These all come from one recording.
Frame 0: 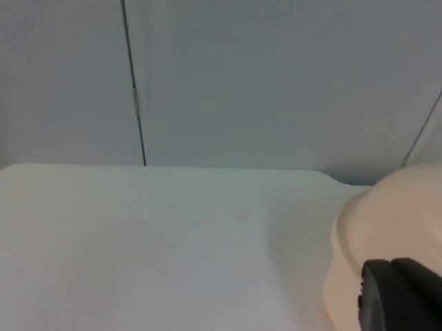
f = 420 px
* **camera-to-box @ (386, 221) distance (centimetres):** 37.3
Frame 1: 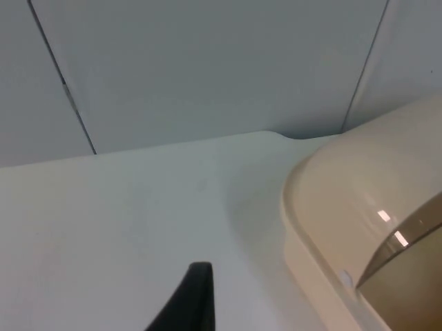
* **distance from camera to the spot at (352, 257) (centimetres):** 36.3
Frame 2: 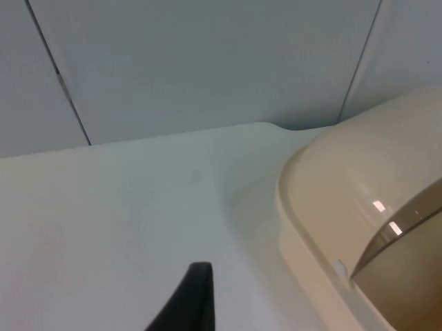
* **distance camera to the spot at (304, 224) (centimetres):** 41.8
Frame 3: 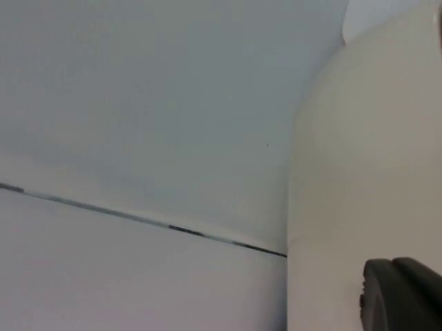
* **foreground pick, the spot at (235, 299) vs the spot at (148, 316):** spot at (148, 316)
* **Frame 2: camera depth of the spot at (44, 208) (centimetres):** 58.3
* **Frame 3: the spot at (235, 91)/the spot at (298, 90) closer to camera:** spot at (235, 91)
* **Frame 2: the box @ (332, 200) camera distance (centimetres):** 37.6
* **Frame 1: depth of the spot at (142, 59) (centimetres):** 50.9
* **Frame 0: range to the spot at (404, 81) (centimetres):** 54.3
